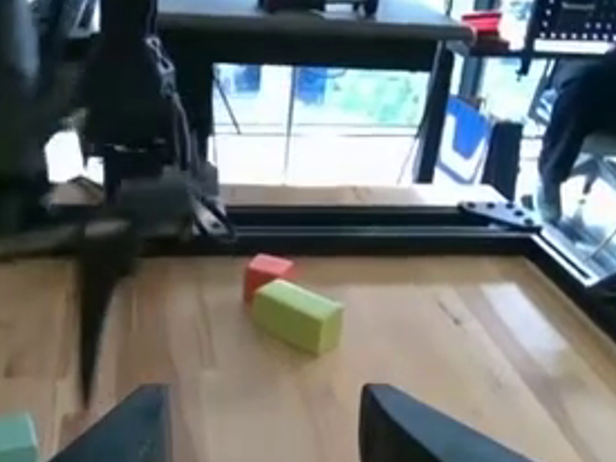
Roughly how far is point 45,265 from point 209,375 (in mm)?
206

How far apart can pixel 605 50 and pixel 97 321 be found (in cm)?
231.2

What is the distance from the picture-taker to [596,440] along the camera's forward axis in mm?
471

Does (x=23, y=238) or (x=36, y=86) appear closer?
(x=36, y=86)

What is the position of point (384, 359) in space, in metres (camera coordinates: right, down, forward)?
(0.052, 0.092, 0.525)

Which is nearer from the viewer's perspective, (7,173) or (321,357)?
(7,173)

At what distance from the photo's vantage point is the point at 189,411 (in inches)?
17.56

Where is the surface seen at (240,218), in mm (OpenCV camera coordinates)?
(-65, -11, 692)

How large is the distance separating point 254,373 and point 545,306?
269 millimetres

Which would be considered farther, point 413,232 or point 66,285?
point 413,232

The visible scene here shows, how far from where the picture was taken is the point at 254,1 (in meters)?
1.072

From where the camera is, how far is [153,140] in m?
0.596

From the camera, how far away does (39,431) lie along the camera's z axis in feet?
1.345

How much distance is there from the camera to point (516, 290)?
64.9 cm

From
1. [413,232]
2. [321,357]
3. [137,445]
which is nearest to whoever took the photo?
[137,445]

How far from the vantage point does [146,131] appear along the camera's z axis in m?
0.587

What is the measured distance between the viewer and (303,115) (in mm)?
3622

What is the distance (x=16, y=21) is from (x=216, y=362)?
0.274 meters

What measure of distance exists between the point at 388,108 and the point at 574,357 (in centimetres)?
311.8

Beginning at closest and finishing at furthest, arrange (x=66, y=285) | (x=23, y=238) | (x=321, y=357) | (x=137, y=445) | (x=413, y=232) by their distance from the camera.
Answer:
(x=137, y=445)
(x=23, y=238)
(x=321, y=357)
(x=66, y=285)
(x=413, y=232)

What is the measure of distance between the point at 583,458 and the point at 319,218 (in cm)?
33.6

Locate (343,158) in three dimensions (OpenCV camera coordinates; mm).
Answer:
(150, -325, 3416)

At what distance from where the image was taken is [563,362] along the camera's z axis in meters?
0.554
